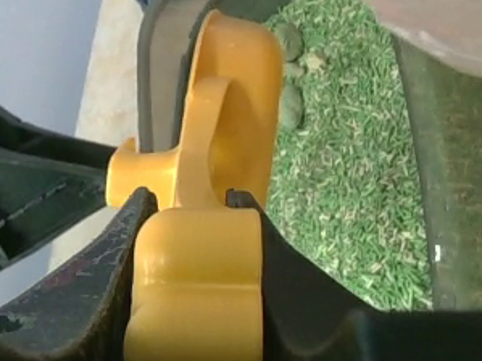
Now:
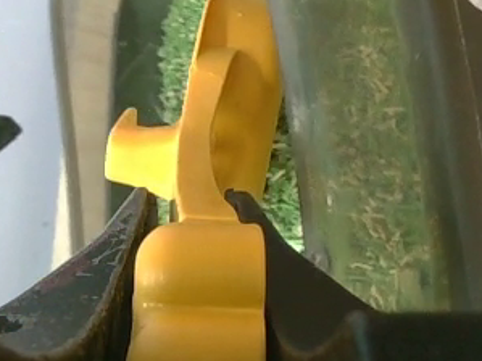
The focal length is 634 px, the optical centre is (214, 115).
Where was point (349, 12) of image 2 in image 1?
[470, 125]
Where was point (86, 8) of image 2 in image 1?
[165, 51]
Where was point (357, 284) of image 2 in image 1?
hidden
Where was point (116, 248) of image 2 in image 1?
on the gripper
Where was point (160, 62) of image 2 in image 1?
hidden
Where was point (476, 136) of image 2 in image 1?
out of view
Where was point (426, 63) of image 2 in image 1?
out of view
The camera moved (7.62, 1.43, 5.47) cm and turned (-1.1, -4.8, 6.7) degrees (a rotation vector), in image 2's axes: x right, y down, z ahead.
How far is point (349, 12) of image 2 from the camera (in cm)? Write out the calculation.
Match in image 1: (470, 125)
Lens distortion: small
Without the rotation = (470, 125) rotated by (1.1, 4.8, -6.7) degrees = (533, 79)
Shift in x = 533 − 349 = 184 px
Pixels from centre = 533 − 214 = 319 px
Depth = (focal length × move right − pixels from centre × move ahead) ÷ shift = (634 × 7.62 − 319 × 5.47) ÷ 184 = (4831.08 − 1744.93) ÷ 184 = 3086.15 ÷ 184 = 16.8 cm
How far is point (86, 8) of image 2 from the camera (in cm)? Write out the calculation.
Match in image 1: (165, 51)
Lens distortion: small
Without the rotation = (165, 51) rotated by (1.1, 4.8, -6.7) degrees = (210, 42)
Shift in x = 210 − 86 = 124 px
Pixels from centre = 210 − 214 = -4 px
Depth = (focal length × move right − pixels from centre × move ahead) ÷ shift = (634 × 7.62 − (-4) × 5.47) ÷ 124 = (4831.08 − (-21.88)) ÷ 124 = 4852.96 ÷ 124 = 39.1 cm
